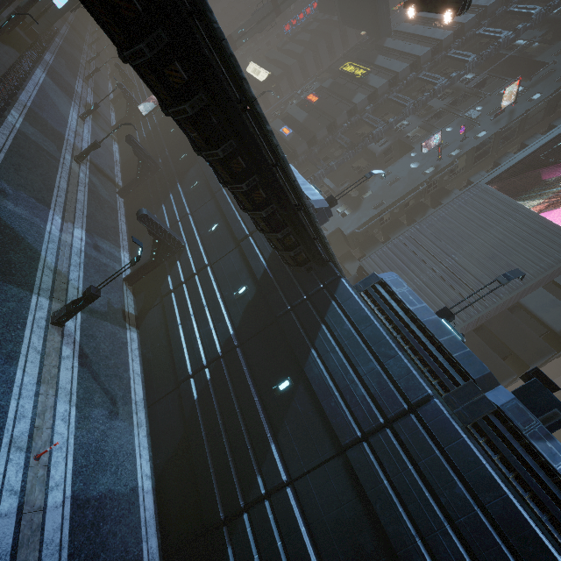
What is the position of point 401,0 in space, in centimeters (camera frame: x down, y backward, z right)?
(-5161, -5169, 2237)

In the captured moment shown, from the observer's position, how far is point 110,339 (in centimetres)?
1515

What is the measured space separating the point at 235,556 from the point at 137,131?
40.9 m

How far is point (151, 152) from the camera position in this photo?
29641 millimetres

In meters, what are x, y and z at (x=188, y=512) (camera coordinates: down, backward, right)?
(9.23, -11.17, -3.68)

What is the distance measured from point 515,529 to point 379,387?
4.63 m

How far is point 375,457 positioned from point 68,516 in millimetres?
10201

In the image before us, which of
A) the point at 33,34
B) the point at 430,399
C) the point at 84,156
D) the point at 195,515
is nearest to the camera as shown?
the point at 430,399

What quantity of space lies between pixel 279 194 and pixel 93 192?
68.1 feet

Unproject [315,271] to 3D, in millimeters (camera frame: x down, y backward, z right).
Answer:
(-457, -13938, 1720)

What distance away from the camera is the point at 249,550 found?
954 cm

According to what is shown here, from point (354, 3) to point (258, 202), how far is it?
50.1m

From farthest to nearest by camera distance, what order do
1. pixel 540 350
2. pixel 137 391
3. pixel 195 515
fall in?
1. pixel 540 350
2. pixel 137 391
3. pixel 195 515

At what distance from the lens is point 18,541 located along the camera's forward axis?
7.80 meters

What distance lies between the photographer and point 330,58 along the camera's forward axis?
53.8m

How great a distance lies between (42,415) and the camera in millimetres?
10148

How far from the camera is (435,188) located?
30453mm

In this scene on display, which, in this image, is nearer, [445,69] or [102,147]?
[102,147]

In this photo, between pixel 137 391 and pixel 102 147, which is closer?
pixel 137 391

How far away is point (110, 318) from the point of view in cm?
1609

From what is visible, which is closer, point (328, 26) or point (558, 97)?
point (558, 97)

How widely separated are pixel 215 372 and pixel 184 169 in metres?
19.2

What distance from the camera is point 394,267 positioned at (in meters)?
24.0
